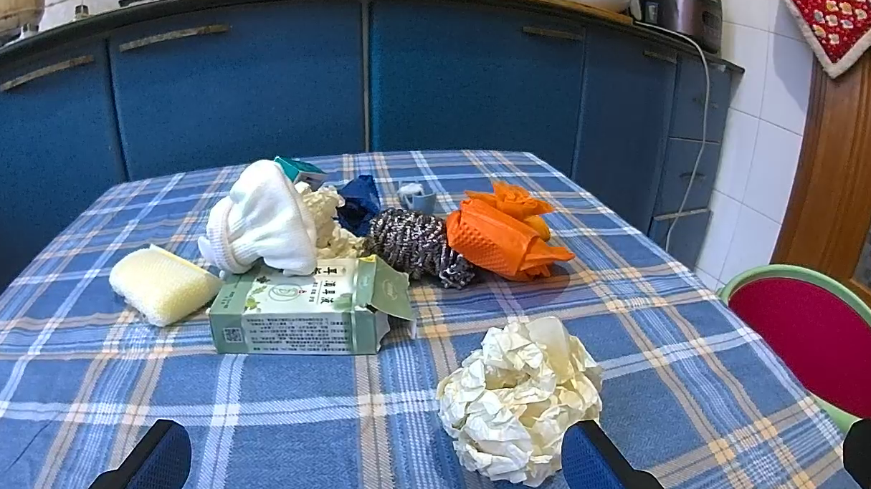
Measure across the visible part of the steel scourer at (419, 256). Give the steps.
True span ≈ 4.2 cm
Opposite edges: (414, 280), (429, 214)
Apparent span = √((429 - 414)² + (280 - 214)²) = 68 px
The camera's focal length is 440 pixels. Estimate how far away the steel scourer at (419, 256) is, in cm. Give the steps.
Depth = focal length · true span / apparent span = 440 · 4.2 / 68 = 27.2 cm
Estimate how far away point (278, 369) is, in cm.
21.1
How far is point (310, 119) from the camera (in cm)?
62.9
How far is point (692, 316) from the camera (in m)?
0.231
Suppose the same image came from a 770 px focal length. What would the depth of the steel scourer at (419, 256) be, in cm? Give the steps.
Depth = focal length · true span / apparent span = 770 · 4.2 / 68 = 47.6 cm
